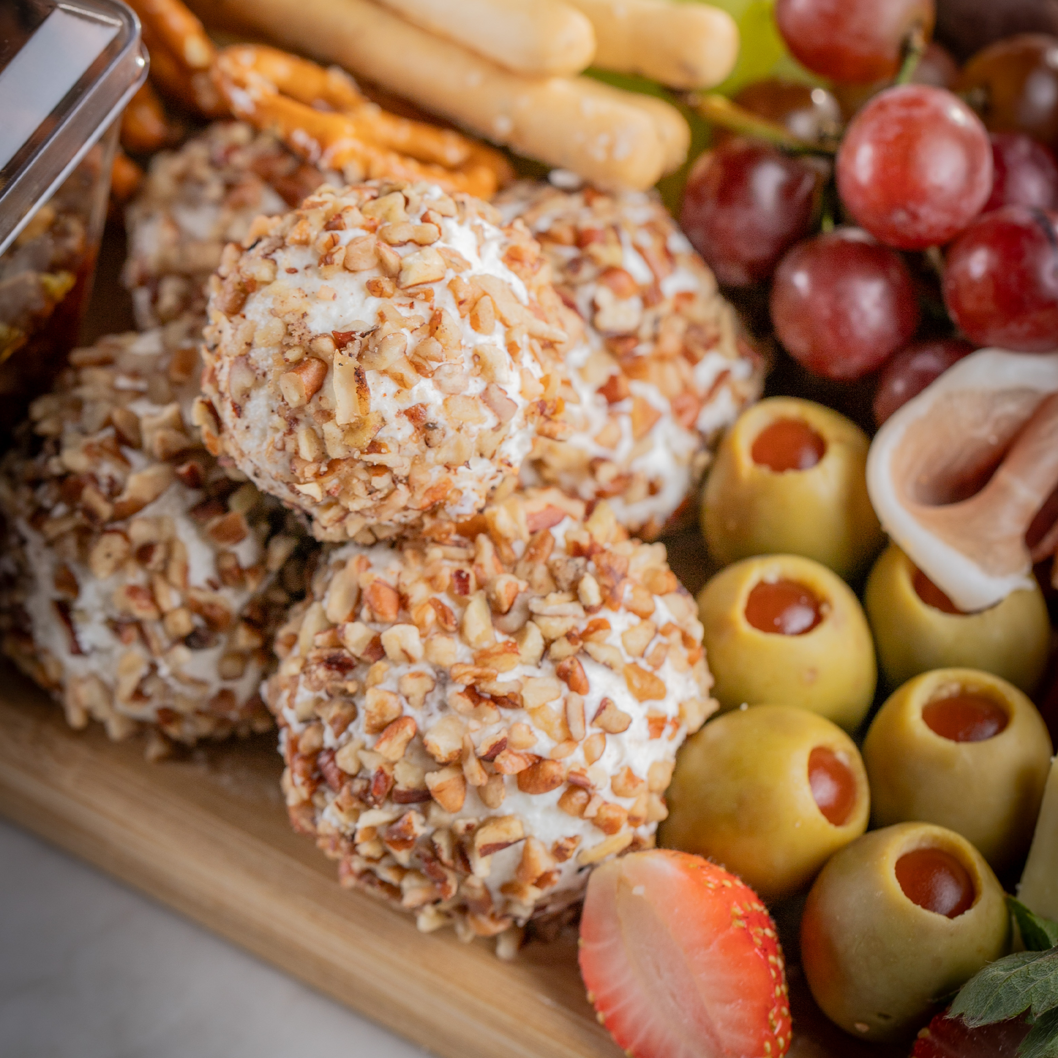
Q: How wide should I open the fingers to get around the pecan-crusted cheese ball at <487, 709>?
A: It's about 4.3 cm across.
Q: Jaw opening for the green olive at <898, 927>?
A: My estimate is 2.3 cm.
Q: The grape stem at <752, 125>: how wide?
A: That'd be about 0.3 cm.
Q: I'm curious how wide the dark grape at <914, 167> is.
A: Somewhere near 2.0 cm.
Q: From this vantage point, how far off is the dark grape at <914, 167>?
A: About 19.7 cm.
